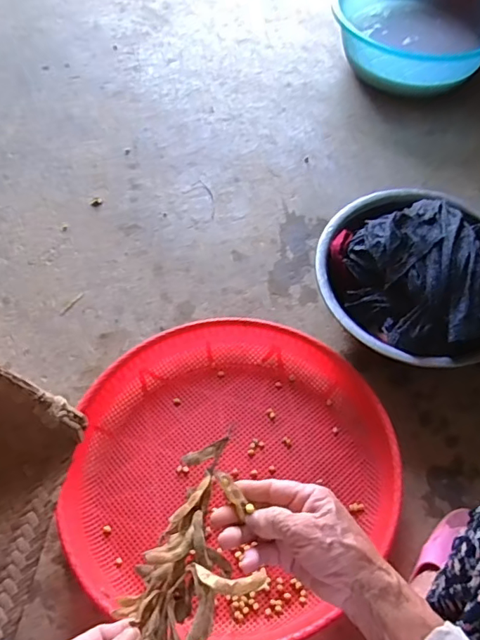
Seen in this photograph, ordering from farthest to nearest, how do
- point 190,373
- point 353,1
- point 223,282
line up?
point 353,1, point 223,282, point 190,373

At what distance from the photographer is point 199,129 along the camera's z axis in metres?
1.190

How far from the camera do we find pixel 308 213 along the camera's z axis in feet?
3.348

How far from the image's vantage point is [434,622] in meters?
0.327

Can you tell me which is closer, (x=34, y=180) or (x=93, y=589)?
(x=93, y=589)

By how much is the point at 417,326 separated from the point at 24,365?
2.031 feet

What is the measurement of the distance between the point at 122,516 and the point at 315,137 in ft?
2.870

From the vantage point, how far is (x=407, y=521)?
0.700 meters

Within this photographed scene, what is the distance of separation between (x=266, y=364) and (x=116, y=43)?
0.986 metres

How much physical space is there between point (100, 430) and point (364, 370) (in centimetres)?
42.4

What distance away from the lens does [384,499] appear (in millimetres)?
680

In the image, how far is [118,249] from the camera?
3.193 feet

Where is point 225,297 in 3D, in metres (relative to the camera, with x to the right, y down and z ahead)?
(-0.025, -0.038, 0.917)

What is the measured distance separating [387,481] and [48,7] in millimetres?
1450

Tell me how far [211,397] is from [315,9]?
115.8 cm

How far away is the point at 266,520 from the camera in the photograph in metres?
0.383

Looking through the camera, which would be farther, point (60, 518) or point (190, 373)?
point (190, 373)

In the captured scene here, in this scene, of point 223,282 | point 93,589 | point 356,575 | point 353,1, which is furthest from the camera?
point 353,1

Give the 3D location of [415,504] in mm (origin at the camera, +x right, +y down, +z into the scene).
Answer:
(255, 268, 714)

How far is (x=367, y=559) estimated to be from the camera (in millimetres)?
349

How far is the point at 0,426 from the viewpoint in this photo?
59.7 cm

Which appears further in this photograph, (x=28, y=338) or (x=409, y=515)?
(x=28, y=338)

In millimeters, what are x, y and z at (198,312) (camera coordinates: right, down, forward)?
(-71, -12, 904)
